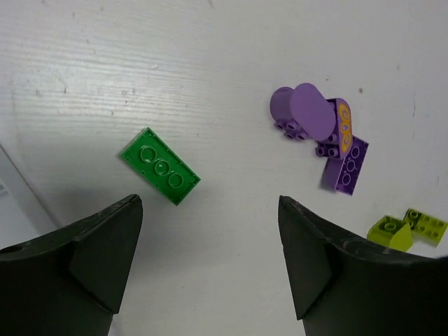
Measured from the camera, the closer of the green lego near (390, 232) and the green studded plastic brick near (147, 154) is the green studded plastic brick.
A grasp on the green studded plastic brick near (147, 154) requires a jaw opening of about 3.1 cm.
End to end, the green studded plastic brick near (147, 154) spans about 6.4 cm.
The estimated distance from the green studded plastic brick near (147, 154) to the purple rounded plastic brick near (311, 111) is 15.6 cm.
